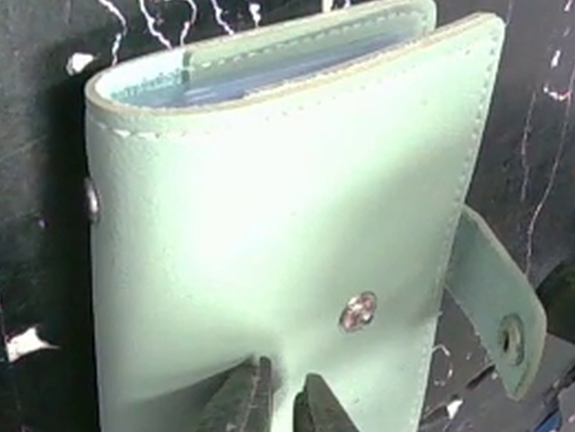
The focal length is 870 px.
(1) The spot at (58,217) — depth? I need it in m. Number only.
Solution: 0.122
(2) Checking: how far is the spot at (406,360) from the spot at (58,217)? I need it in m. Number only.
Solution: 0.088
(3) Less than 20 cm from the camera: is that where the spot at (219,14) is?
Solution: yes
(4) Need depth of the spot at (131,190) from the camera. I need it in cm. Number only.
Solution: 11.3
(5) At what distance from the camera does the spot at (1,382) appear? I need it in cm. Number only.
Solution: 12.7
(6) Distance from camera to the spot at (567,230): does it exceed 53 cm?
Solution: no
